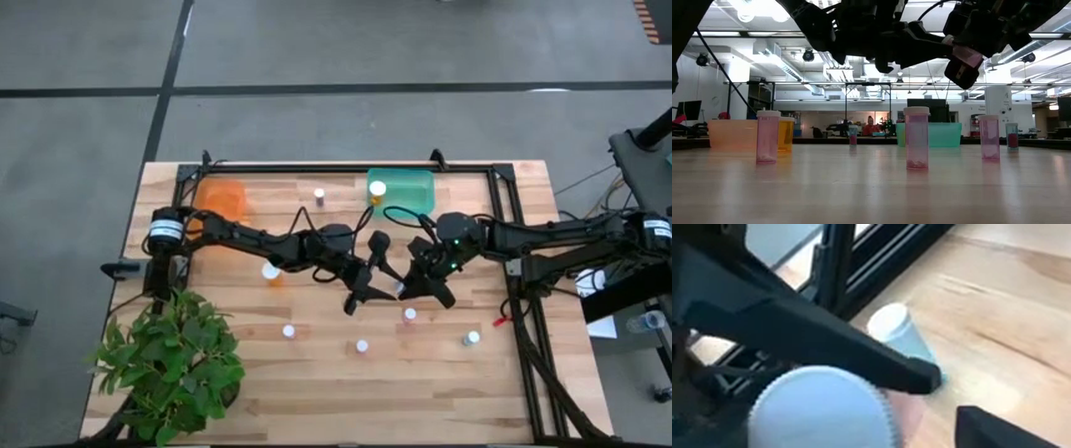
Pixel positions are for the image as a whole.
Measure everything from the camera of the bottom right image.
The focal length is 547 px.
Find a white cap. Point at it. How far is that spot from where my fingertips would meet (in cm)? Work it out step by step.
Where the fingertips would meet: pixel (857, 426), depth ≈ 11.0 cm
White cap: pixel (824, 441), depth ≈ 8.9 cm
Ahead = object depth - fingertip depth = 8.9 - 11.0 = -2.1 cm
Right of the fingertips ≈ -0.7 cm
Down from the fingertips ≈ -0.1 cm
Distance = √(ahead² + right² + down²) = √((-2.1)² + (-0.7)² + (-0.1)²) = 2.2 cm
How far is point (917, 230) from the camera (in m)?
0.47
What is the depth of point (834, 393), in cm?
9.0
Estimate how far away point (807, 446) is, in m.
0.09
